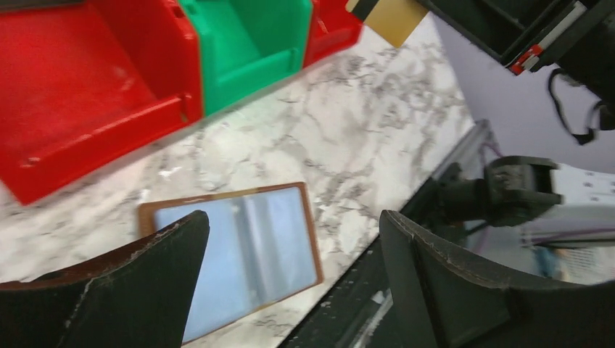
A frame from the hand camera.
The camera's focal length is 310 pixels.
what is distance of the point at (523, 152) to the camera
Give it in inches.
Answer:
26.9 inches
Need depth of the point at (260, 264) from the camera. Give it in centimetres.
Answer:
26.5 centimetres
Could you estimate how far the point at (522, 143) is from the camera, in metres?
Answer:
0.677 metres
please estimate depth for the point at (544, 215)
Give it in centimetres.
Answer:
39.4 centimetres
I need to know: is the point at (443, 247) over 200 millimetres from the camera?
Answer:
no
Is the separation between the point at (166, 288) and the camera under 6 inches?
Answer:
yes
